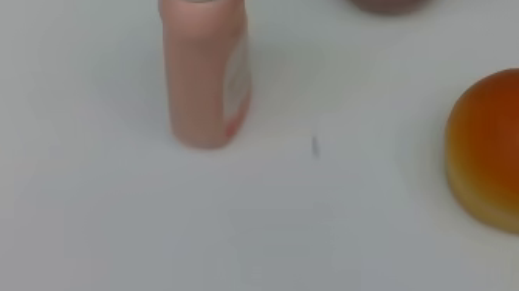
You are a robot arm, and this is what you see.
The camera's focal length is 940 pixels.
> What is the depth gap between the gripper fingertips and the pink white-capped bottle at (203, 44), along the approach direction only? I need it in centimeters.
22 centimeters
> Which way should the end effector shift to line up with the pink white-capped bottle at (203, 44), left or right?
left
